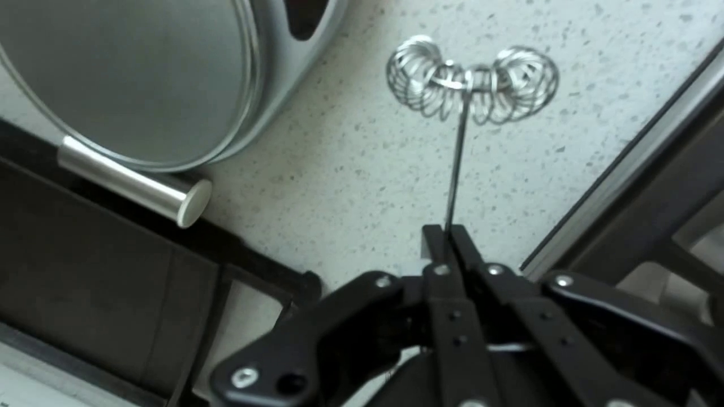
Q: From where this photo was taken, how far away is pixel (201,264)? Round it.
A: 27 centimeters from the camera.
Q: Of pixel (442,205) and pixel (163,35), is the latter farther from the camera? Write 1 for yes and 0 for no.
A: 0
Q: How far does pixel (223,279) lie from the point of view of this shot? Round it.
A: About 27 centimeters from the camera.
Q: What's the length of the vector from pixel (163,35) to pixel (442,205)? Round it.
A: It's about 16 centimeters.
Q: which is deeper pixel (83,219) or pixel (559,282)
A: Pixel (83,219) is the more distant one.
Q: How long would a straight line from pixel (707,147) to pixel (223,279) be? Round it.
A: Roughly 26 centimeters.
